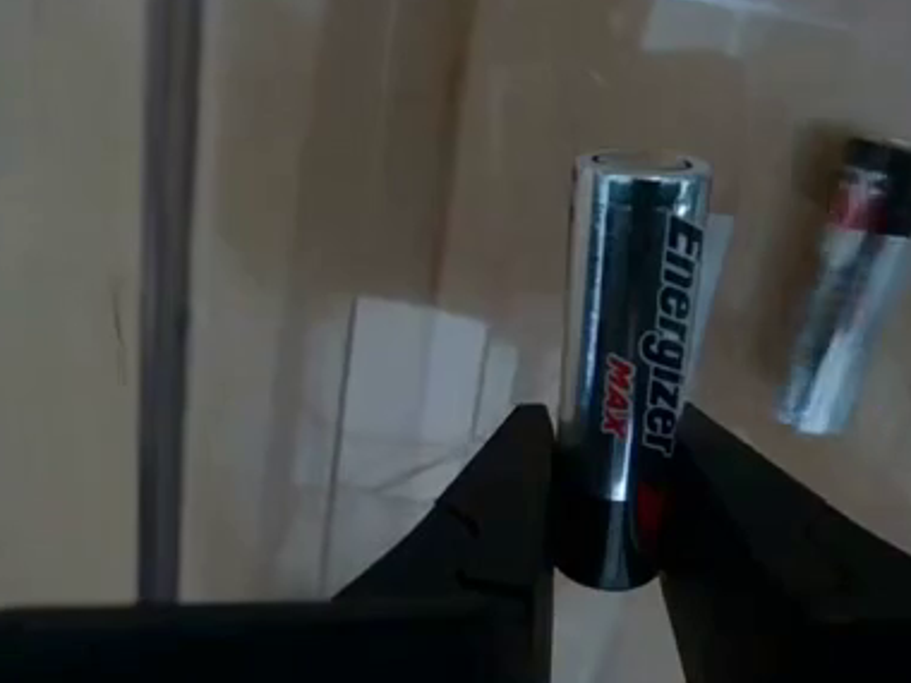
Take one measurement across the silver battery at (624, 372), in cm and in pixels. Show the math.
True size ≈ 1.3 cm
Endpoints: (564, 368), (683, 377)
Apparent size = √((683 − 564)² + (377 − 368)²) = 119 px
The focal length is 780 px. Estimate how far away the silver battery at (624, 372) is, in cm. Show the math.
Depth = focal length × true size ÷ apparent size = 780 × 1.3 ÷ 119 = 8.5 cm
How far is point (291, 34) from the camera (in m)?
0.115
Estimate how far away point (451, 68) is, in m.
0.120
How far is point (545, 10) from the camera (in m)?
0.119
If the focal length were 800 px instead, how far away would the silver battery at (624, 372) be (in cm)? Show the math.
Depth = focal length × true size ÷ apparent size = 800 × 1.3 ÷ 119 = 8.7 cm
